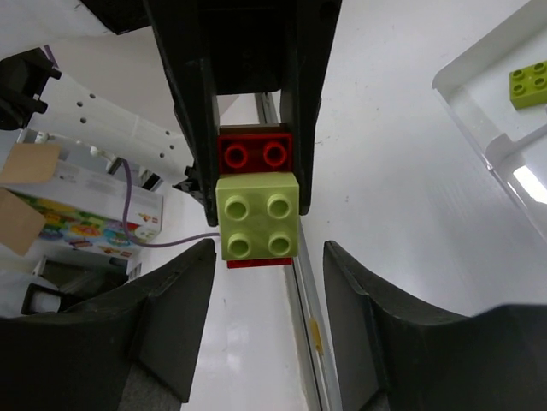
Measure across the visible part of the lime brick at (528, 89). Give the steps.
Real span ≈ 3.7 cm
Endpoints: (528, 66), (528, 107)
Span in the image = 107 - 66 = 41 px
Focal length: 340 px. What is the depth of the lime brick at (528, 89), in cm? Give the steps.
Depth = focal length * real span / span in the image = 340 * 3.7 / 41 = 30.7 cm
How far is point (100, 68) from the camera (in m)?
0.668
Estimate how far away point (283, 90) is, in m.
0.164
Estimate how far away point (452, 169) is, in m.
0.350
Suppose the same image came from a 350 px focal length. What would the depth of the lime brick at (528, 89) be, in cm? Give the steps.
Depth = focal length * real span / span in the image = 350 * 3.7 / 41 = 31.6 cm
